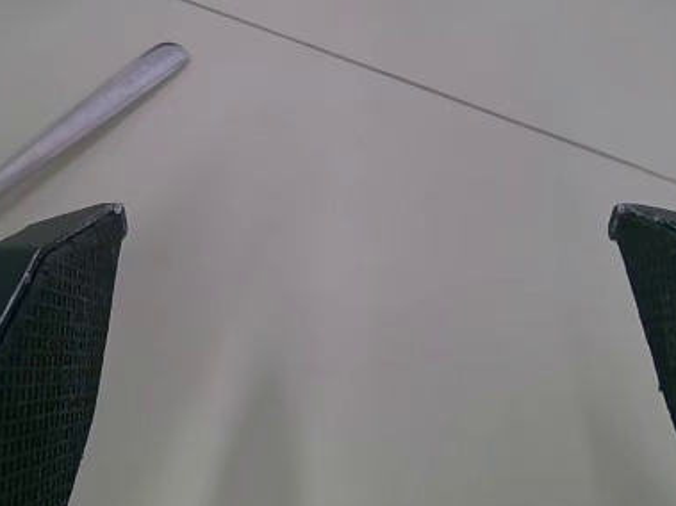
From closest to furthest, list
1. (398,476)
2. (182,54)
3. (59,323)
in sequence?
1. (59,323)
2. (398,476)
3. (182,54)

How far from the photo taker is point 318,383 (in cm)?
18.5

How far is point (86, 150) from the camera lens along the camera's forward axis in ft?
0.70

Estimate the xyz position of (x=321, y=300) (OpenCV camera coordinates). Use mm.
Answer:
(-5, 13, 203)

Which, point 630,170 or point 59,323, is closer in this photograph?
point 59,323

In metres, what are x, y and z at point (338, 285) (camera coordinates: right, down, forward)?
(0.000, 0.009, 0.208)

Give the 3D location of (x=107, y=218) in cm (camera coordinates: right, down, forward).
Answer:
(-3.2, -0.5, 9.5)

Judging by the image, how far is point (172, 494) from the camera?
15.5 cm

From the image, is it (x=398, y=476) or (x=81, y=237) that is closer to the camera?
(x=81, y=237)

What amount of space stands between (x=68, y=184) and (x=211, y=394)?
0.08 m

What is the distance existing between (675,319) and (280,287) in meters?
0.12

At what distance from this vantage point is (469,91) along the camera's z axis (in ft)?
1.00

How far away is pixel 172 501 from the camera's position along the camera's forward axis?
0.506ft

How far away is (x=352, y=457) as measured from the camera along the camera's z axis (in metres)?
0.18

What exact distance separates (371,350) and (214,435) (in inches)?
2.00

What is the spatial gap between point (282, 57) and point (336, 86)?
1.00 inches

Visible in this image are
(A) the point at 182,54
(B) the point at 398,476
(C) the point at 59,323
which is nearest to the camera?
(C) the point at 59,323

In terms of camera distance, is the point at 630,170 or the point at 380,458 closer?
the point at 380,458

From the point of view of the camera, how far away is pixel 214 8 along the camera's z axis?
0.959 feet

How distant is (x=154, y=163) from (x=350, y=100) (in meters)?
0.09

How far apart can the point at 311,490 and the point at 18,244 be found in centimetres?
11.0

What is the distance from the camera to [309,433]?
0.18 metres

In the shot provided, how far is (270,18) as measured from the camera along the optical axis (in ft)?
0.98
